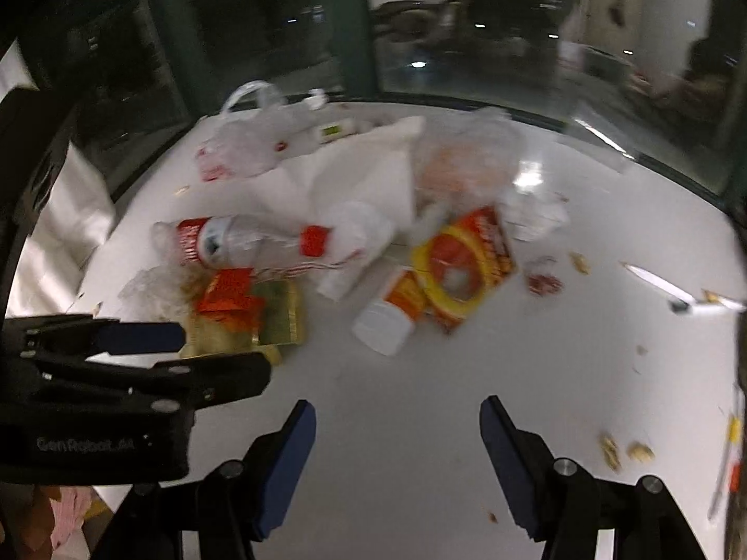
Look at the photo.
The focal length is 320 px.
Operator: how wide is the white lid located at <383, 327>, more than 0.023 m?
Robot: Yes.
